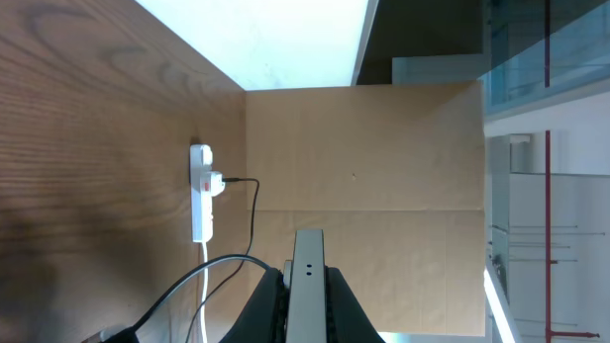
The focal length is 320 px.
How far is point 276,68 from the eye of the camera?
863 millimetres

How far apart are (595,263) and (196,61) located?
3.44 m

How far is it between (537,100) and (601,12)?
3.627 ft

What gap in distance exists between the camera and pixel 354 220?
3.491 ft

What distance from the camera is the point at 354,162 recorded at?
1.06m

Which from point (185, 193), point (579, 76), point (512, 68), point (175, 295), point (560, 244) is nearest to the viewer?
point (175, 295)

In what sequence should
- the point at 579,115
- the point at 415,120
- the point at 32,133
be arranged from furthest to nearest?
the point at 579,115, the point at 415,120, the point at 32,133

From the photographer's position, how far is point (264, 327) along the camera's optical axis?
0.06 metres

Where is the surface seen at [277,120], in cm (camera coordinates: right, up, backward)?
(-9.2, 17.5, -109.2)

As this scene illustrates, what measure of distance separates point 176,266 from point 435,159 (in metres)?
0.81

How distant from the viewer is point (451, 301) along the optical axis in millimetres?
1023

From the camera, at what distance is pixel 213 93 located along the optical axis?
2.662ft

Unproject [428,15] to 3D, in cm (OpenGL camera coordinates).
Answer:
(36.7, 46.7, -95.2)

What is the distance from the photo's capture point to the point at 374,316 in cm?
104.5

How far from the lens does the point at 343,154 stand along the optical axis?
1.07 metres

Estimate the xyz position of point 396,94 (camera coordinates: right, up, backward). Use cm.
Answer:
(29.5, 24.9, -103.5)

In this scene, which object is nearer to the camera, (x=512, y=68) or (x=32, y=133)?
(x=32, y=133)

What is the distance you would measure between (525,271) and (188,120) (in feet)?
10.65

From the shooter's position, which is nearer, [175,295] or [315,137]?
[175,295]

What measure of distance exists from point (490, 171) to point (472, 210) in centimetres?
266.4

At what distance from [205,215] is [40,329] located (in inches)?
14.78

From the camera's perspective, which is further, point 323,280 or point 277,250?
point 277,250

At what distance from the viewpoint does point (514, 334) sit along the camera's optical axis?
2541mm
